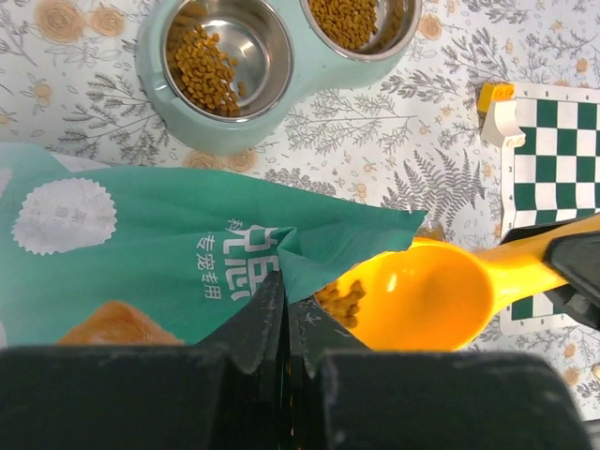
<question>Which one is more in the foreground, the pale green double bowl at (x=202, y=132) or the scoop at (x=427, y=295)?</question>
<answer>scoop</answer>
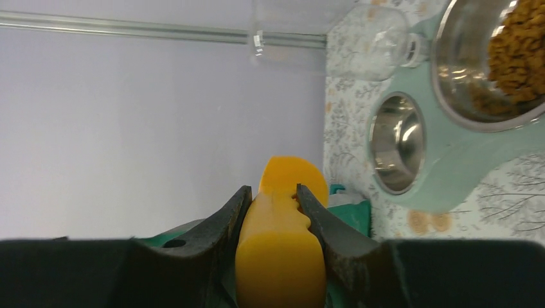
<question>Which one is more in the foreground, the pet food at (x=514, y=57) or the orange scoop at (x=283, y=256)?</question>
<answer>orange scoop</answer>
